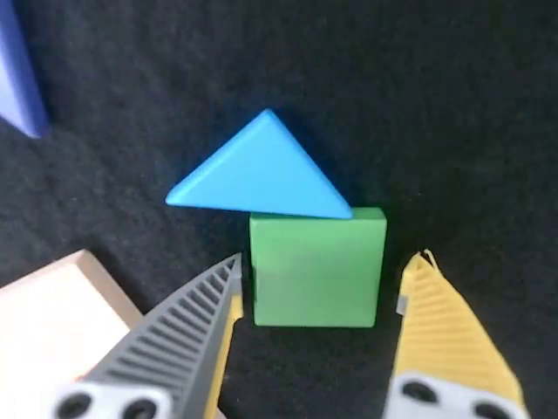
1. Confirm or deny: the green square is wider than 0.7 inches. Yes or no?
Yes
